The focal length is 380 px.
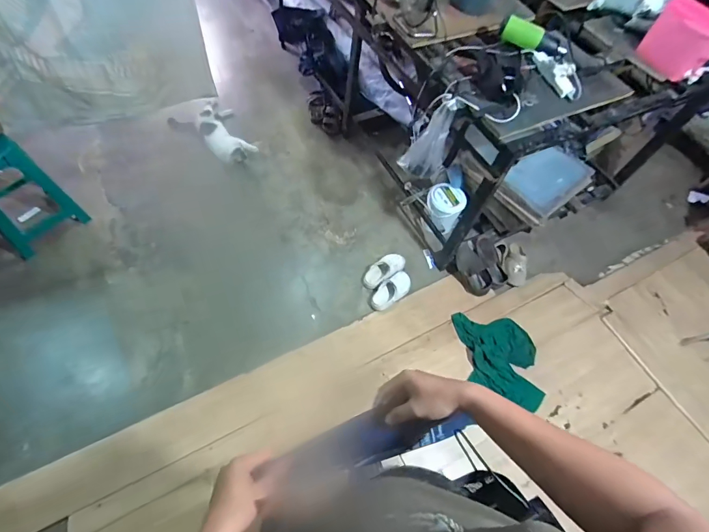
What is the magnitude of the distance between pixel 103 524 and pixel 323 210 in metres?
1.602

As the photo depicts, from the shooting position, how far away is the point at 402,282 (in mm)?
1861

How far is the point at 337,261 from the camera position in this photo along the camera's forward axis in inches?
76.75

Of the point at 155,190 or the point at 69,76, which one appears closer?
the point at 69,76

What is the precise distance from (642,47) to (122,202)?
2561 mm

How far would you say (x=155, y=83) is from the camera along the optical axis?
78.23 inches

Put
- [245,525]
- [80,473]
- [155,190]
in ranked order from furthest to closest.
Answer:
1. [155,190]
2. [80,473]
3. [245,525]

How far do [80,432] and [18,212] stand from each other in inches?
51.65

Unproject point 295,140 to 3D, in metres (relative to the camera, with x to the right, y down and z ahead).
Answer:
(-0.382, -0.795, 2.429)

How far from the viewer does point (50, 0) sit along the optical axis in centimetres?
150.0

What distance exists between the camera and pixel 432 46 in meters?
1.438

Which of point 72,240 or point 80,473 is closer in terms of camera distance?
point 80,473

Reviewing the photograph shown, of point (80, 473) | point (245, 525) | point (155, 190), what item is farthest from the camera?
point (155, 190)

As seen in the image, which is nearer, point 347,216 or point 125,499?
point 125,499

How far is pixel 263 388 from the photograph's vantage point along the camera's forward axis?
1.591 m

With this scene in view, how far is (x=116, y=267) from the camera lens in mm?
1817

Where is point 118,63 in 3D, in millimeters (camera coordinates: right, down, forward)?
(-1144, -975, 1821)

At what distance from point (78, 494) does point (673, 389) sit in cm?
281.6

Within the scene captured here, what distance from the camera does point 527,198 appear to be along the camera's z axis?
80.57 inches

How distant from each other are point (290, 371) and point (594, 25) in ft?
6.297

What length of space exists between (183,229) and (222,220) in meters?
0.216

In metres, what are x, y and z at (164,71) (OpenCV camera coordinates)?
(-0.986, -1.003, 1.955)

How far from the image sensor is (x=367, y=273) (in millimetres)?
1920
